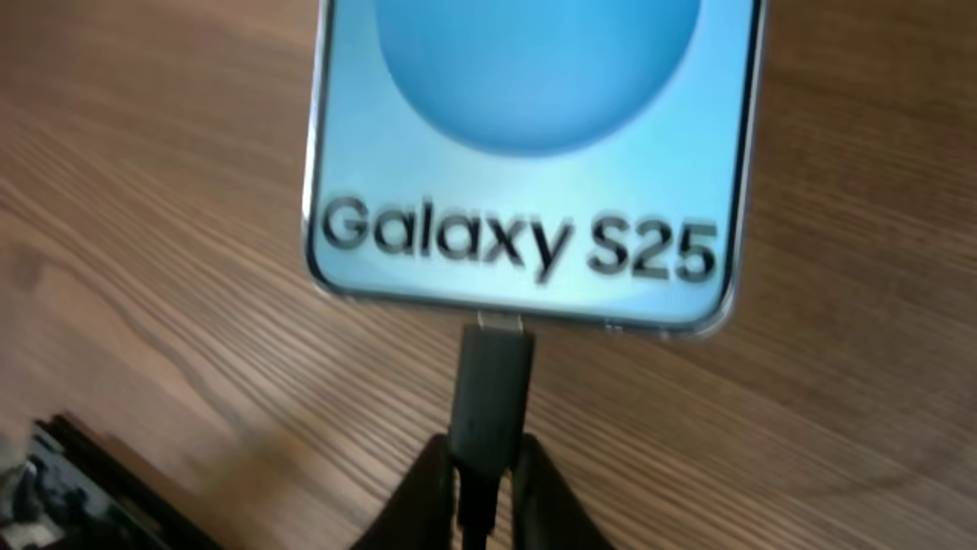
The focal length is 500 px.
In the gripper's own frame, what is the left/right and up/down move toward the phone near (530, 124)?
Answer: Move 0.7 cm to the right and 6.0 cm up.
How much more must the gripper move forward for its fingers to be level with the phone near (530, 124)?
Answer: 0.9 cm more.
